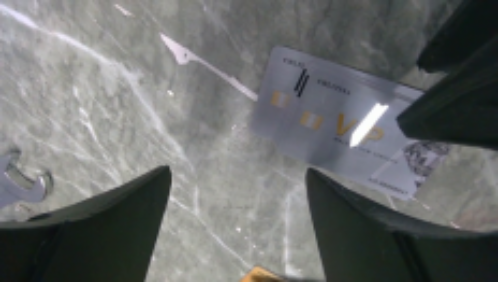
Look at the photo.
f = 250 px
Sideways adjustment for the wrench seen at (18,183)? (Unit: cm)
left 19.5
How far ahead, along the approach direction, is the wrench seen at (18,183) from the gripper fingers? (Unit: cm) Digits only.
2.8
